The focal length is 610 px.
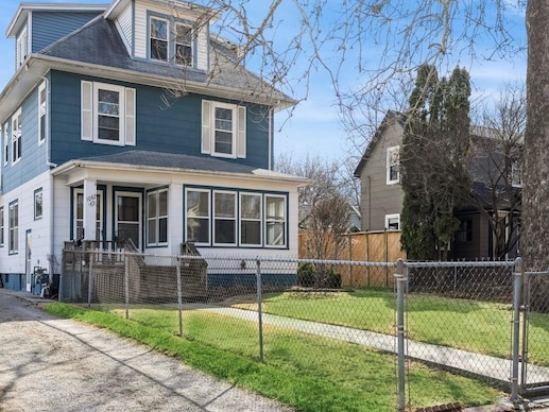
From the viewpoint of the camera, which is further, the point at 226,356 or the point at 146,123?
the point at 146,123

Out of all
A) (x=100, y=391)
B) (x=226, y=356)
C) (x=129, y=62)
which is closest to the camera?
(x=100, y=391)

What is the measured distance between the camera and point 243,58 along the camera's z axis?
9.19 metres

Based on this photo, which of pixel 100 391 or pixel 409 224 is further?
pixel 409 224

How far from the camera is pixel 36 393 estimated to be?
6.04m

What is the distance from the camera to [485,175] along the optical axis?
21.2 m

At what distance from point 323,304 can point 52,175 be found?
868 centimetres

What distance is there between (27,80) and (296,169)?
82.1 feet

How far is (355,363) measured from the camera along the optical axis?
7.14m

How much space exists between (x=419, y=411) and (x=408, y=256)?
48.7 feet

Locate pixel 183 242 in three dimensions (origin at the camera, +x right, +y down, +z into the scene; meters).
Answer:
(-2.44, 0.98, 16.44)

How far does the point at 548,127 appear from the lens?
10.5m

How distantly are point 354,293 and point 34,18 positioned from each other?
13.2 meters

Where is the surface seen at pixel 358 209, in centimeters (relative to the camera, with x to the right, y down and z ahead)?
(535, 24, 3887)

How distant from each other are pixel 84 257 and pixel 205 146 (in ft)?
20.3

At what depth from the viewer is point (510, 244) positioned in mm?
19722

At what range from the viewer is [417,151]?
18523 mm

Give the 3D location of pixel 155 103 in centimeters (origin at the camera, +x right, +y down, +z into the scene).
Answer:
(-359, -310, 1848)

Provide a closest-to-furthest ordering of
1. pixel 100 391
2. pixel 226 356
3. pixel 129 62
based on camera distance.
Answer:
pixel 100 391 → pixel 226 356 → pixel 129 62

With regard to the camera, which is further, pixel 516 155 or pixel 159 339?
pixel 516 155

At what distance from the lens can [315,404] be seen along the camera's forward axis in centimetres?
544

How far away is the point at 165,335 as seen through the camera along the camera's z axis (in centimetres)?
886

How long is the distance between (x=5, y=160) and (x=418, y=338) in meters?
18.6
